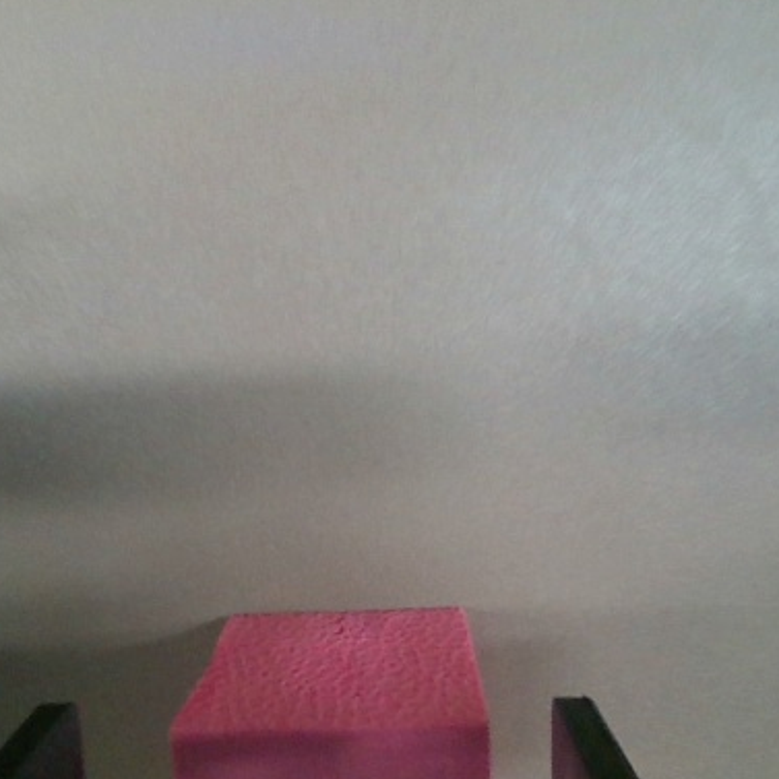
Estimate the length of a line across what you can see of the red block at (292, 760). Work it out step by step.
Physical size ≈ 5.6 cm
Edges: (172, 760), (490, 760)
Size in the image = 490 - 172 = 318 px
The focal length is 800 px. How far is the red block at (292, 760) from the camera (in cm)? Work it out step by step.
Depth = focal length · physical size / size in the image = 800 · 5.6 / 318 = 14.1 cm
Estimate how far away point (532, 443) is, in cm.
19.5
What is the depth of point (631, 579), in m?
0.20
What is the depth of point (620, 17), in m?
0.18
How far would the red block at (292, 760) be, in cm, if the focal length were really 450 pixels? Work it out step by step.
Depth = focal length · physical size / size in the image = 450 · 5.6 / 318 = 7.9 cm
